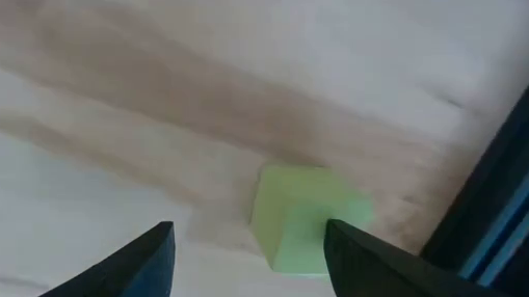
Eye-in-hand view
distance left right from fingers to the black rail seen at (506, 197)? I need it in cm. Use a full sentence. The arm's lateral step to align the jaws with the black rail seen at (506, 197) is 10.8 centimetres to the right.
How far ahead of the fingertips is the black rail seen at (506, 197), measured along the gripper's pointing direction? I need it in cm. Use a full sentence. Counting only the direction the gripper points, the black rail seen at (506, 197) is ahead of the jaw tips by 3.0 centimetres.
